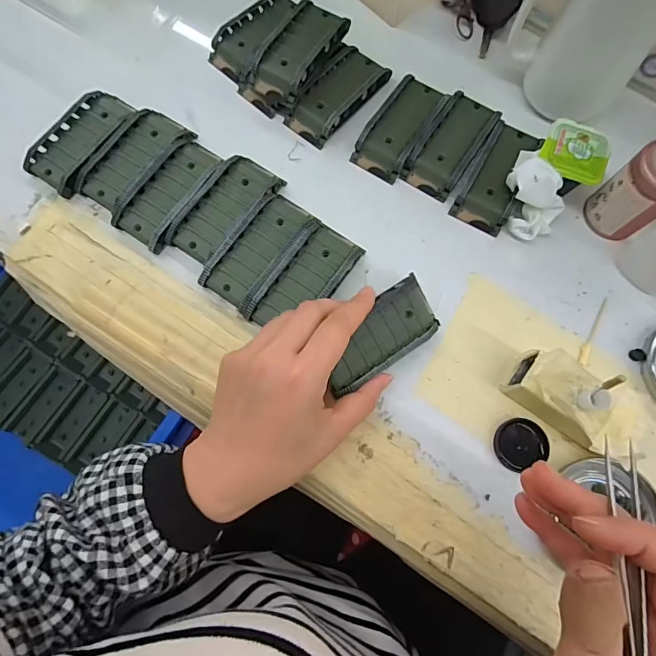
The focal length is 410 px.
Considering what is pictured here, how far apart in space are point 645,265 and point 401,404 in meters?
0.207

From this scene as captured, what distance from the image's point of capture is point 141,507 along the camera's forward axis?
0.769 ft

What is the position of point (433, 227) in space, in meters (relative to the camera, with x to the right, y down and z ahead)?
(0.086, -0.082, 0.334)

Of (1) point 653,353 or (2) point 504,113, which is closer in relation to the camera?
(1) point 653,353

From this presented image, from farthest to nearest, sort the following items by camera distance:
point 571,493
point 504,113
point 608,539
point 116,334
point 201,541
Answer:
point 504,113, point 116,334, point 201,541, point 571,493, point 608,539

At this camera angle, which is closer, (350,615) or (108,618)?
(108,618)

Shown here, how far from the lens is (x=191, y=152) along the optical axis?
1.103ft

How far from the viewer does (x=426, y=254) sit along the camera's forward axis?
32.8 cm

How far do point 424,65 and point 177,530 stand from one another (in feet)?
1.385

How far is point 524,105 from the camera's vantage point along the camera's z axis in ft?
1.180

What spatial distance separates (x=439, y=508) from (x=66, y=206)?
36.5cm

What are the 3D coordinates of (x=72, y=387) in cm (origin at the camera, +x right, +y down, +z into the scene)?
(-32.2, 7.6, 51.9)

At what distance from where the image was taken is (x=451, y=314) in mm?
313

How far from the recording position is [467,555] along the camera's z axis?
10.57 inches

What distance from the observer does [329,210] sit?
0.336 metres

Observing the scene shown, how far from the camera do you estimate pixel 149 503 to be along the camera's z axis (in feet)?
0.770

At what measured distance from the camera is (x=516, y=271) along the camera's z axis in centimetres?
32.5

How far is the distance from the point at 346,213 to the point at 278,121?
0.107 metres

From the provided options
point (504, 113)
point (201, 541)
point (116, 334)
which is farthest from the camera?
point (504, 113)

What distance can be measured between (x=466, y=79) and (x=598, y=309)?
9.24 inches

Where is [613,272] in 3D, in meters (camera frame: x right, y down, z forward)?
(0.225, -0.044, 0.324)

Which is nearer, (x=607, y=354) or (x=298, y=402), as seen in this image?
(x=298, y=402)

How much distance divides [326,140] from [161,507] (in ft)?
0.981
